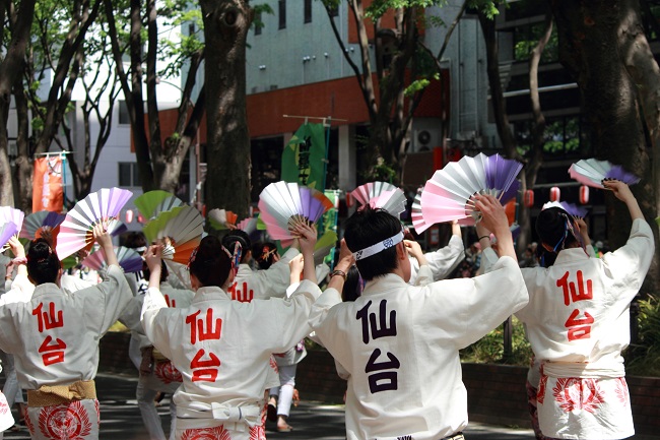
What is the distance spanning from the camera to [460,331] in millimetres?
4637

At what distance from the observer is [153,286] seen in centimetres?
620

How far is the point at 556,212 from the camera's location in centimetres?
645

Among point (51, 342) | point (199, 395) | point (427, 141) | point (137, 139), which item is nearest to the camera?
point (199, 395)

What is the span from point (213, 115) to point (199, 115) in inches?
258

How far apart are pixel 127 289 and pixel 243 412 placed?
193 centimetres

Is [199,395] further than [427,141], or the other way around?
[427,141]

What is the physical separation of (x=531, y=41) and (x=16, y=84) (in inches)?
570

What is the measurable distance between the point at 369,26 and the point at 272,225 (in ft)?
89.2

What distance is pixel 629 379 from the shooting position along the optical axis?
10.1m

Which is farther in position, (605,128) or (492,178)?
(605,128)

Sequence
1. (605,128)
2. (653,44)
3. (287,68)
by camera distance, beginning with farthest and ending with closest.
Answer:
(287,68) → (653,44) → (605,128)

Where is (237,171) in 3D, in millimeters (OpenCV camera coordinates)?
(-1081, -567, 12969)

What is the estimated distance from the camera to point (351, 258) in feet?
17.4

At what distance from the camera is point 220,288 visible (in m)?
5.96

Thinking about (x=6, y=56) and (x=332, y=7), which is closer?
(x=6, y=56)

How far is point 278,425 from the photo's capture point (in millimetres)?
11336

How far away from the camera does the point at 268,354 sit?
5863mm

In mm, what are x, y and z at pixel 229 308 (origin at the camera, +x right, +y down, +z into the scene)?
(-527, 465, 5871)

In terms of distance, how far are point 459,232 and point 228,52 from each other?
19.0ft

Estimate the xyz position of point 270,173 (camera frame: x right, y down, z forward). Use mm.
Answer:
(-2145, -1686, 40250)

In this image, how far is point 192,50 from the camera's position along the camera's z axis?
79.8 feet

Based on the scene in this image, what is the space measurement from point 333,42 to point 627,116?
28.0m
